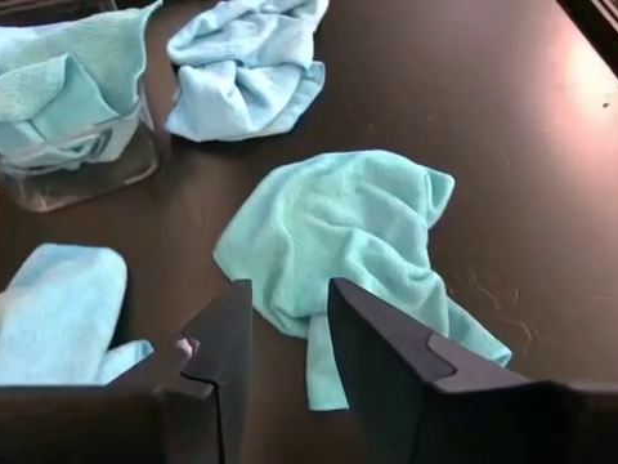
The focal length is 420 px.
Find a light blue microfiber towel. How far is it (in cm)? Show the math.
Position in the image: (252, 79)
Edges: (179, 70), (323, 70)
Apparent size = 323 - 179 = 144 px
Actual size ≈ 15.6 cm
Depth = focal length * actual size / apparent size = 420 * 15.6 / 144 = 45.5 cm
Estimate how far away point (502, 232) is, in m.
0.393
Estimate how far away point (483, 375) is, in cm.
6.1
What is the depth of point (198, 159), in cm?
43.8
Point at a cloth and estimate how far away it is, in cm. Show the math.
Position in the image: (52, 75)
Edges: (45, 26), (61, 163)
Apparent size = sqrt((61 - 45)^2 + (163 - 26)^2) = 138 px
Actual size ≈ 12.8 cm
Depth = focal length * actual size / apparent size = 420 * 12.8 / 138 = 39.0 cm
